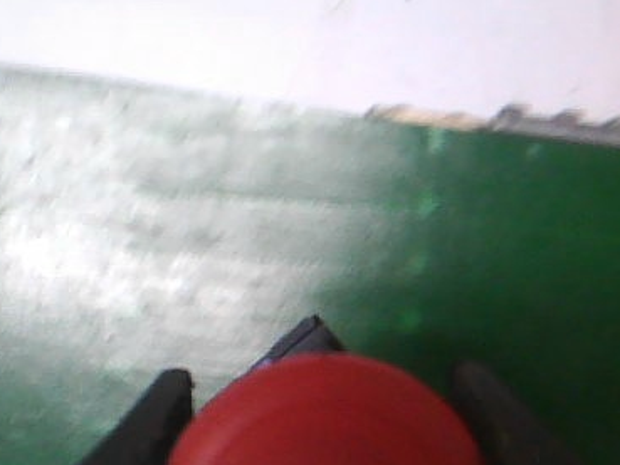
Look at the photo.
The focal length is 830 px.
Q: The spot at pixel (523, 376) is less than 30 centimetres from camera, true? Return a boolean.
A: True
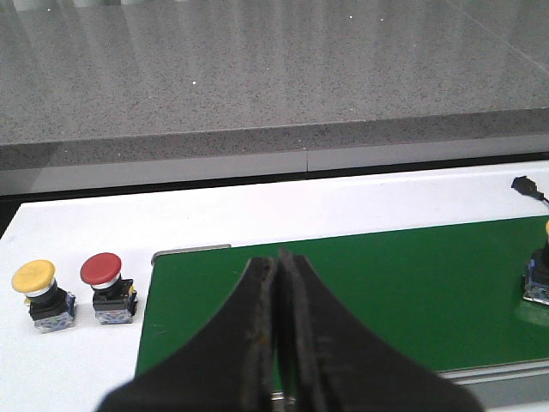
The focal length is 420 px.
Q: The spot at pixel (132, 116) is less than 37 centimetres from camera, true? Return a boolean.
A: False
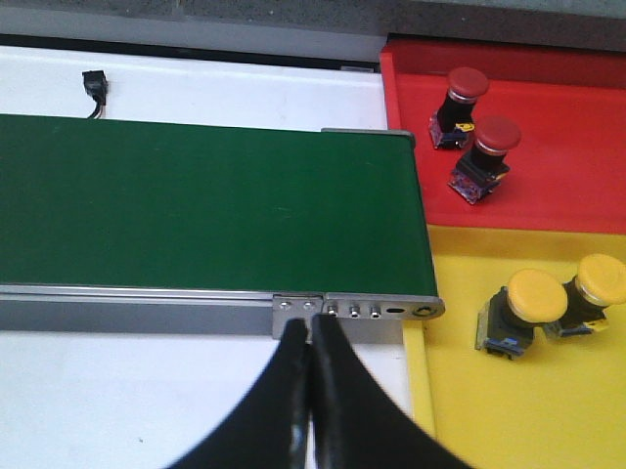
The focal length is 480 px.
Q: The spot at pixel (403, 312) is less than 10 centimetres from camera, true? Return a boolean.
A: False
